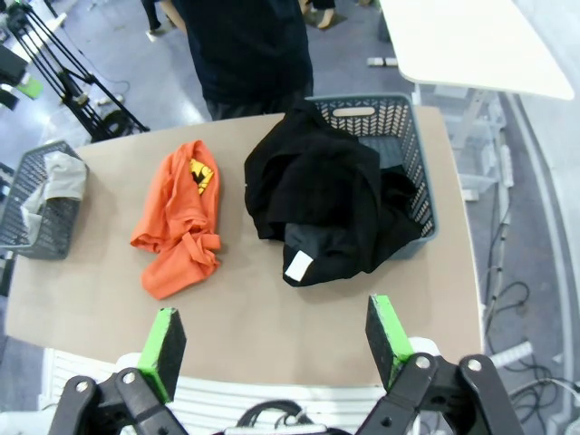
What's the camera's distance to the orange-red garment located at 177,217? 24.6 in
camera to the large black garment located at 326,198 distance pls 18.8 in
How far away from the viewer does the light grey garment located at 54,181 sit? 25.7 in
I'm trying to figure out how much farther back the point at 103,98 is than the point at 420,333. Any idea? 68.7 in
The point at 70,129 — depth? 81.4 in
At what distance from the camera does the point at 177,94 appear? 83.8 in
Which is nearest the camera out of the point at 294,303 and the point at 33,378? the point at 294,303
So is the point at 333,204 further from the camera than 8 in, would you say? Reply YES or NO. YES
